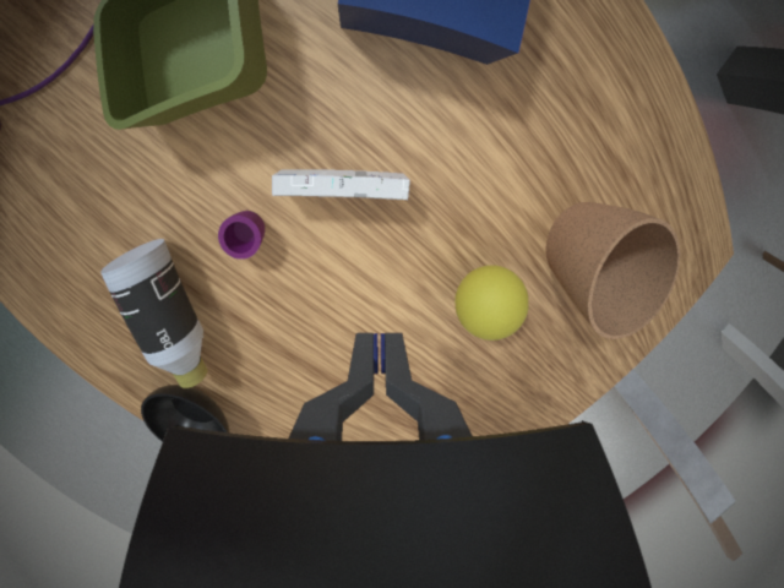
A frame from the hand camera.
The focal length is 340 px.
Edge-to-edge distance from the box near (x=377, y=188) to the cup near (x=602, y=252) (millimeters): 121
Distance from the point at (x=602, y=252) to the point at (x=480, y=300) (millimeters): 88
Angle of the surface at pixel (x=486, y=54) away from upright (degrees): 0
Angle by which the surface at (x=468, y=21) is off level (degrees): 0
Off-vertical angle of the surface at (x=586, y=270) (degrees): 4
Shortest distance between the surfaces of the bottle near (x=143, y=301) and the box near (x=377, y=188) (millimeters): 94
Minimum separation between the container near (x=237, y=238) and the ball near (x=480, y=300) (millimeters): 143
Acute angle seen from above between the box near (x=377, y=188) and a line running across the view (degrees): 5
